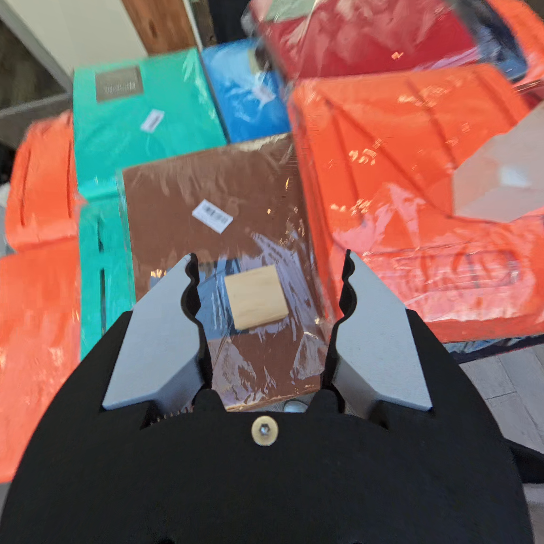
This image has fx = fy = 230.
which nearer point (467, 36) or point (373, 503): Point (373, 503).
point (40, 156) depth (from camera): 18 inches.
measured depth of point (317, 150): 10 inches.
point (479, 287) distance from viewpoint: 8 inches.
